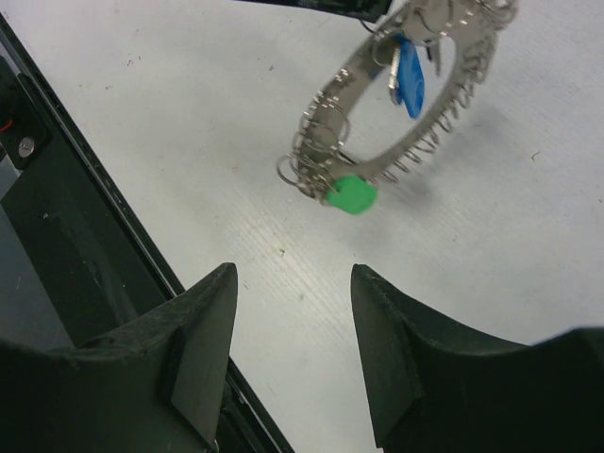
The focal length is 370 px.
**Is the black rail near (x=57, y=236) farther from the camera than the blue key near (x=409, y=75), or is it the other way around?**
the black rail

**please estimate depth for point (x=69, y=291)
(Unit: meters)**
0.443 m

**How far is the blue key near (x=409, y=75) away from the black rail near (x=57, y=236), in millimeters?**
470 mm

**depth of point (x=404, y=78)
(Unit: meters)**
0.158 m

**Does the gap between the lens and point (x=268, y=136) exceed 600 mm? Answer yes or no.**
no

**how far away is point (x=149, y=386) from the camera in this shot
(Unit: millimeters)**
62 mm

